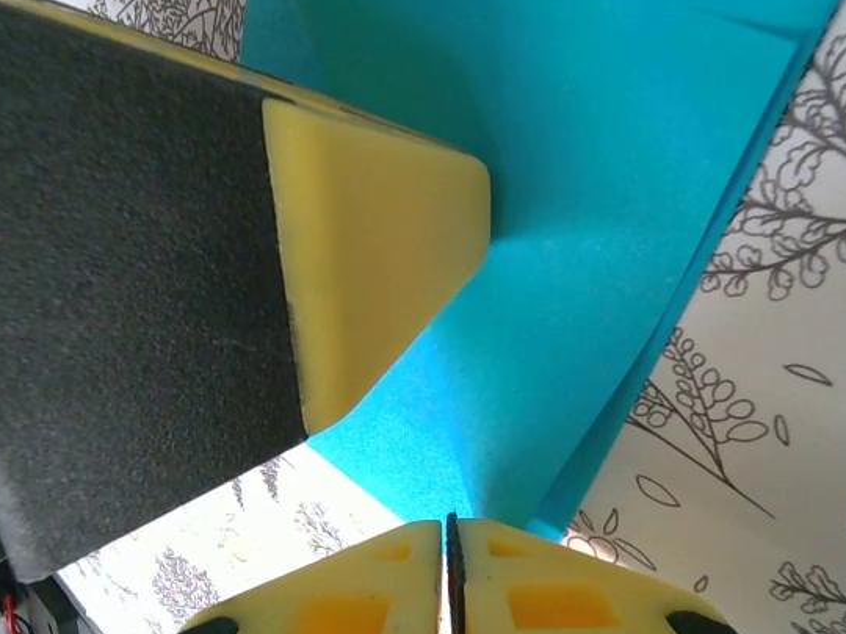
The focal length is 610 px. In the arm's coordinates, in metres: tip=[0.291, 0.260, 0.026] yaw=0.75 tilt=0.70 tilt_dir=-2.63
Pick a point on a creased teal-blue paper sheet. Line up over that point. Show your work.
Creased teal-blue paper sheet: at (616, 90)
Going straight down, the gripper lands at: (503, 501)
Gap right in the picture ≈ 0.017 m
Gap up in the picture ≈ 0.065 m
Picture right, in the arm's axes = (cos(yaw), sin(yaw)) = (cos(0.75), sin(0.75)) = (0.732, 0.682)
Picture up, in the arm's axes = (-sin(yaw), cos(yaw)) = (-0.682, 0.732)
Move = gap right · picture right + gap up · picture up = 0.017 · (0.732, 0.682) + 0.065 · (-0.682, 0.732) = (-0.032, 0.059) m
New position = tip + move = (0.291, 0.260) + (-0.032, 0.059) = (0.259, 0.319) m
Distance to move = √((-0.032)² + 0.059²) = 0.067 m
Lined up before the move (within 0.02 m)? 0.067 ≥ 0.02, so no
